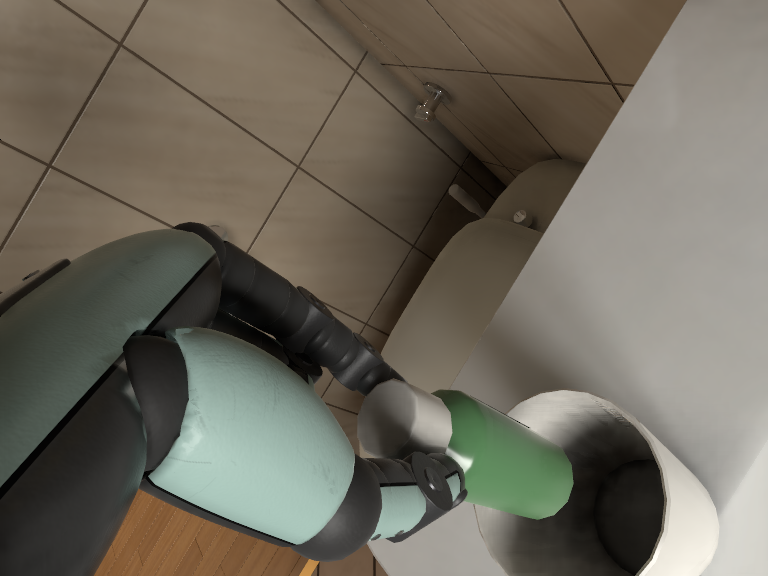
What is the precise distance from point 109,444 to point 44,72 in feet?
2.85

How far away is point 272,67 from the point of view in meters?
0.92

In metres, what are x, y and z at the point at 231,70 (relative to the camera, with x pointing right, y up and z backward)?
(-0.242, 0.345, -0.885)

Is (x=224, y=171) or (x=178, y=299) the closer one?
(x=178, y=299)

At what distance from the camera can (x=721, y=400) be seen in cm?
27.6

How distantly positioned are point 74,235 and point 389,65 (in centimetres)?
59.7

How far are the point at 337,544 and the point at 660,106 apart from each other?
1.207 ft

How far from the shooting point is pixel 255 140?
3.105 ft

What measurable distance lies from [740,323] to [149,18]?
0.83 m

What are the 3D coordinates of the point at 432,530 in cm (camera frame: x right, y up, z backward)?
(3.1, -15.4, -35.5)

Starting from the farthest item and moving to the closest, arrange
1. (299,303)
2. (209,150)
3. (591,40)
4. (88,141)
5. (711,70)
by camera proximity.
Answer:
(209,150) > (88,141) > (591,40) > (711,70) > (299,303)

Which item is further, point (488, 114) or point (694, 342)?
point (488, 114)

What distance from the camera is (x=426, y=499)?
0.11 m

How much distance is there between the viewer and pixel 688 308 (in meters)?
0.30

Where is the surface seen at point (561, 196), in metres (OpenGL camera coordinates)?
(0.292, 0.150, -0.918)

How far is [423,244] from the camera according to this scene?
123.7 centimetres

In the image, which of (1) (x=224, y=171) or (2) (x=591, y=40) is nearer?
(2) (x=591, y=40)

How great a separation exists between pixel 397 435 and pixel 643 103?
332 millimetres

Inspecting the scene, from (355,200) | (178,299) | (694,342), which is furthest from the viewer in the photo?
(355,200)

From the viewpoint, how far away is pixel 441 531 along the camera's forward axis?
0.35m

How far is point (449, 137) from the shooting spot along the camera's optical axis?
117.2cm

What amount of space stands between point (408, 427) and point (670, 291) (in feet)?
0.78

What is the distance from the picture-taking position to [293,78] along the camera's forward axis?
37.20 inches
